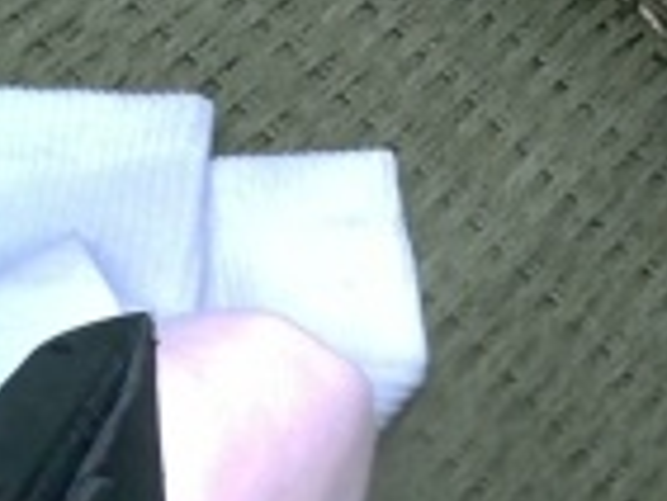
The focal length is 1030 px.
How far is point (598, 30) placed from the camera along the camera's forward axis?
313 millimetres

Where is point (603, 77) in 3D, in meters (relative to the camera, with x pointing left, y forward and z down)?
(-0.079, 0.305, -0.050)

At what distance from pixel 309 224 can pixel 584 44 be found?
108 millimetres

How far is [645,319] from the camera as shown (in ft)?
0.898

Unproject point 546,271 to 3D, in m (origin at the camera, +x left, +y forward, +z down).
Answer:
(-0.057, 0.276, 0.006)

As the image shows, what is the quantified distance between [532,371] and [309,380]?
3.31 inches

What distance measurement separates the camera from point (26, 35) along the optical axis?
11.05 inches

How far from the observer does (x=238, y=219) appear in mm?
258

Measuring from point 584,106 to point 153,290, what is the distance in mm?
140

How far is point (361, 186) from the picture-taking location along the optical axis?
26.7 cm

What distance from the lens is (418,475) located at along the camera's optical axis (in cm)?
24.8

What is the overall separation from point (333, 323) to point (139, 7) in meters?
0.108

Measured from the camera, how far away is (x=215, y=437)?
0.186 metres

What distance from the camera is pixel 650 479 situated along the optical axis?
25.6 centimetres

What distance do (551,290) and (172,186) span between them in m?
0.103

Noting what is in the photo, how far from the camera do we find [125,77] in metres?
0.281

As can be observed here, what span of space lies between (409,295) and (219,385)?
79 millimetres

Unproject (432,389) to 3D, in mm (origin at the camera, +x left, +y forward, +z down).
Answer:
(-25, 258, 36)
